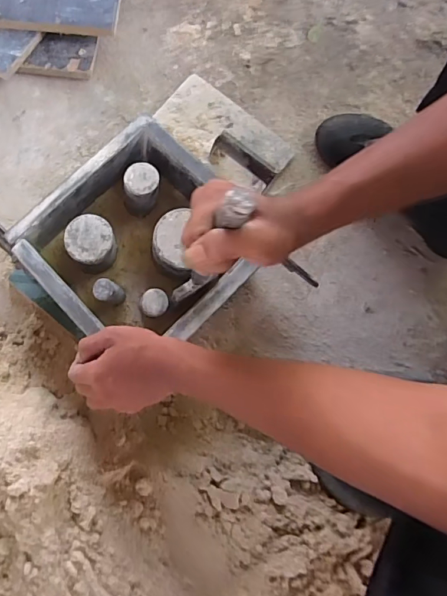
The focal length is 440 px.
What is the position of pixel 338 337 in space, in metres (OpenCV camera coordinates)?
(0.142, 0.042, 0.667)

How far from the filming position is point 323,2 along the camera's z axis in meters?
0.725

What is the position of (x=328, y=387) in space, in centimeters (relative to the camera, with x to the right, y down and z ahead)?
(6.3, 5.5, 33.3)

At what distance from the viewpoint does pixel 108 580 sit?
490mm

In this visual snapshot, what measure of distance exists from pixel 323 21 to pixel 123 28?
1.088ft

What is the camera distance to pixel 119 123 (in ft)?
2.084

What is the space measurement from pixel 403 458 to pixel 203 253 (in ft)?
0.546

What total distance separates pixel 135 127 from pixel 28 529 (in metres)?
0.471

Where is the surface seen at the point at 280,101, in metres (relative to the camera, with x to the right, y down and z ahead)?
(0.081, -0.322, 0.693)

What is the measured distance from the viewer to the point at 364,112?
28.51 inches

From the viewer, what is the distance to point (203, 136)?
0.659 metres

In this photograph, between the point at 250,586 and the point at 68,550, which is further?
the point at 250,586

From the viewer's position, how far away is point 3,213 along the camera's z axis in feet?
1.936

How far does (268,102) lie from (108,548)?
644 millimetres

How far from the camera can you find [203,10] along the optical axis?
688 millimetres

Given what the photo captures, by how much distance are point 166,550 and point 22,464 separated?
19.5cm

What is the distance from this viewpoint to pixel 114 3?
61.5 cm

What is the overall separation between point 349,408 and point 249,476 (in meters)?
0.311

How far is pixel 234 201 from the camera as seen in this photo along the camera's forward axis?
11.47 inches
